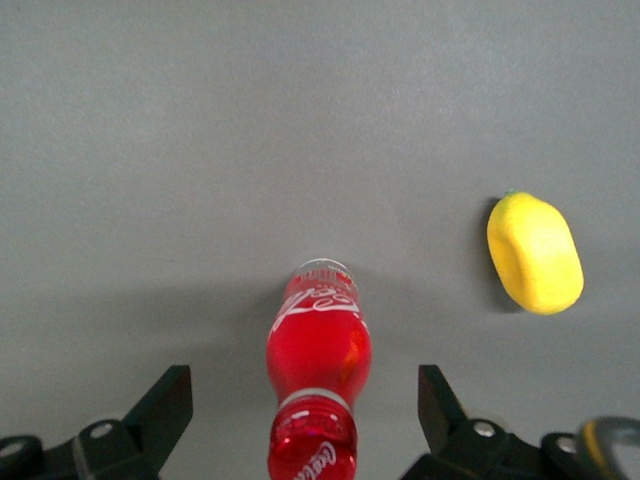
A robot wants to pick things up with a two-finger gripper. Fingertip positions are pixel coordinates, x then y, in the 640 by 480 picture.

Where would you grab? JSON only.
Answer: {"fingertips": [[478, 289], [577, 219]]}

